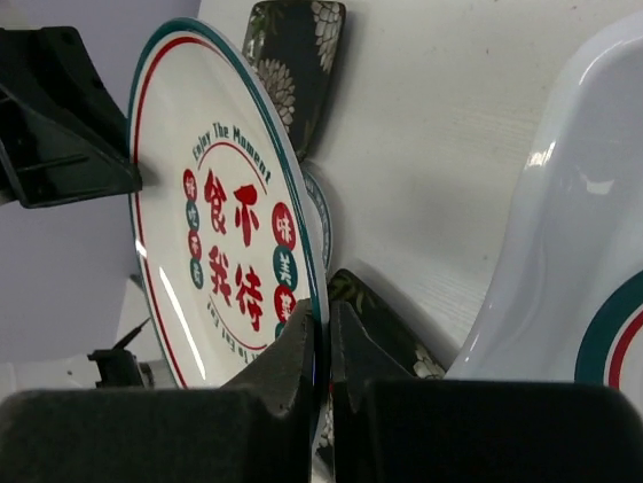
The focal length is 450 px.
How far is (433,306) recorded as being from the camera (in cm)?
42.9

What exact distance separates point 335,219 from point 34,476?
497 millimetres

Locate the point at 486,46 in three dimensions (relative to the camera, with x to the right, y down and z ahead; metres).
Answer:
(0.148, -0.175, 0.400)

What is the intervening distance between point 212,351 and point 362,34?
1.334 feet

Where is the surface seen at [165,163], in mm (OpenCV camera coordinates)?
(-82, -41, 236)

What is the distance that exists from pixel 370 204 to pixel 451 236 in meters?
0.10

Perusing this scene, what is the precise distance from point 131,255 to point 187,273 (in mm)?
717

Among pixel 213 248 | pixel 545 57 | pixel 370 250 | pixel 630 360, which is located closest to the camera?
pixel 213 248

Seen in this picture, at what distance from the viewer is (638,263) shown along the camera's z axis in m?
0.31

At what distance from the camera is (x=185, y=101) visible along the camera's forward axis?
0.656 feet

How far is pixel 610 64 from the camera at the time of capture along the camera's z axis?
8.21 inches

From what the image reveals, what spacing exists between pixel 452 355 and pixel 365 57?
33.1 cm

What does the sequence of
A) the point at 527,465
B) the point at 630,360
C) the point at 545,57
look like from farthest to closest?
the point at 545,57, the point at 630,360, the point at 527,465

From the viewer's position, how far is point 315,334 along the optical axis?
123 mm

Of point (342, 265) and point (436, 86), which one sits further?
point (342, 265)

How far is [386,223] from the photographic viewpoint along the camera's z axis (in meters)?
0.47

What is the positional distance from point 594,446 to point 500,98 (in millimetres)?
408

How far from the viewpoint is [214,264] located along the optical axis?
0.23 metres

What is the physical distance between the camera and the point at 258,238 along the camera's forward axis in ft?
0.61

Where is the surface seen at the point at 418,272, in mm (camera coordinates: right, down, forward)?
(96, 30, 442)

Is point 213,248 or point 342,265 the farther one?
point 342,265

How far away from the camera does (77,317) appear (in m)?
0.88

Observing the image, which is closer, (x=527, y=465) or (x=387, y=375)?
(x=527, y=465)
